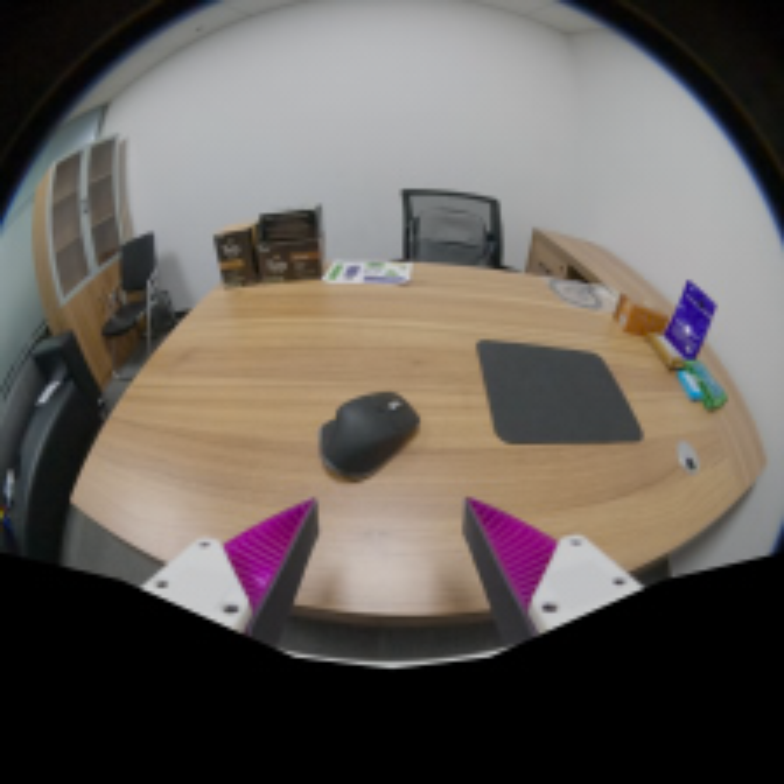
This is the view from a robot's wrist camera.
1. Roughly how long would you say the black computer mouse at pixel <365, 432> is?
10.6 cm
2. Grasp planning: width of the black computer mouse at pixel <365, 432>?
7.1 cm
